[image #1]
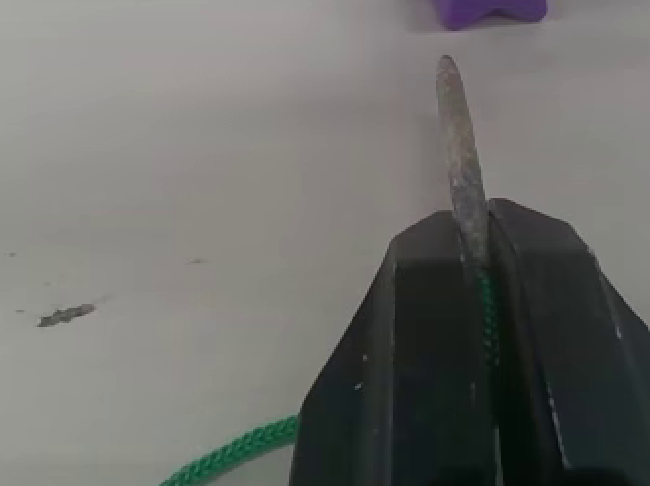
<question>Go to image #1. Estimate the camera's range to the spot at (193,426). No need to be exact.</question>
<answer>approximately 10 cm</answer>
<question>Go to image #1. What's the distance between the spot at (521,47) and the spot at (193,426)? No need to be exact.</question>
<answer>approximately 10 cm</answer>
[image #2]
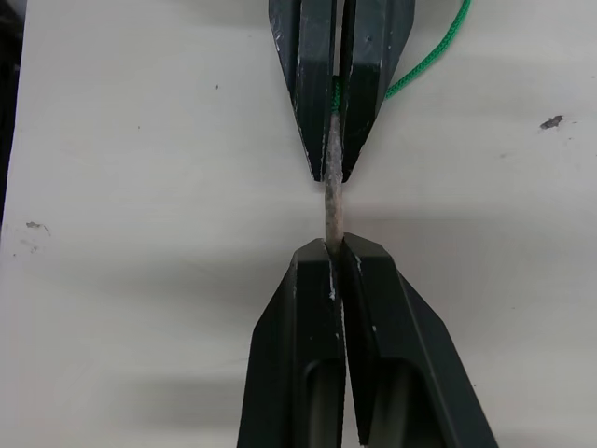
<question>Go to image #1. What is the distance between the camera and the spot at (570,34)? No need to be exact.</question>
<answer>approximately 15 cm</answer>
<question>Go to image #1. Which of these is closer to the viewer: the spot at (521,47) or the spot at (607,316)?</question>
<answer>the spot at (607,316)</answer>
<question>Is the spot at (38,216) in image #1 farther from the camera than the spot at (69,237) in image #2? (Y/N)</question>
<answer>Y</answer>
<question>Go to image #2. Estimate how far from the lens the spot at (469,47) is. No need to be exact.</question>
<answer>approximately 11 cm</answer>
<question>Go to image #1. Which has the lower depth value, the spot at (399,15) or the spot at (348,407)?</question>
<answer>the spot at (348,407)</answer>
